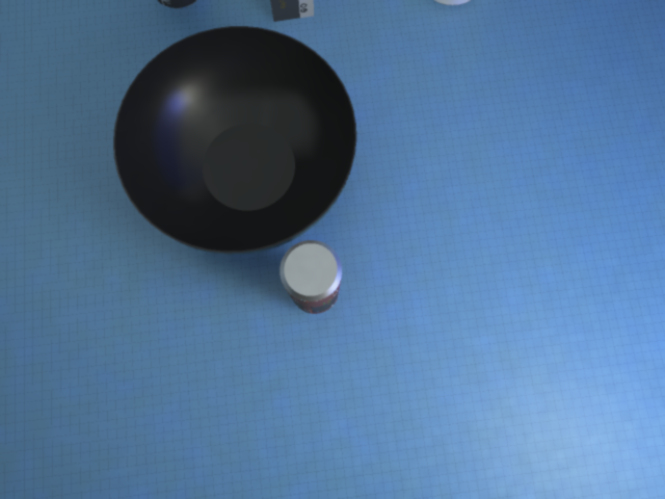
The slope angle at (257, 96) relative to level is 38 degrees.
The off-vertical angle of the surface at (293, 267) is 90 degrees.
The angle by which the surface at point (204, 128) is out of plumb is 58 degrees.
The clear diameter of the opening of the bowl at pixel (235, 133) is 23.5cm.
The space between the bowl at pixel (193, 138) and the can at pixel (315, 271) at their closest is 1.5cm.
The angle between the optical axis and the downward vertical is 12 degrees.
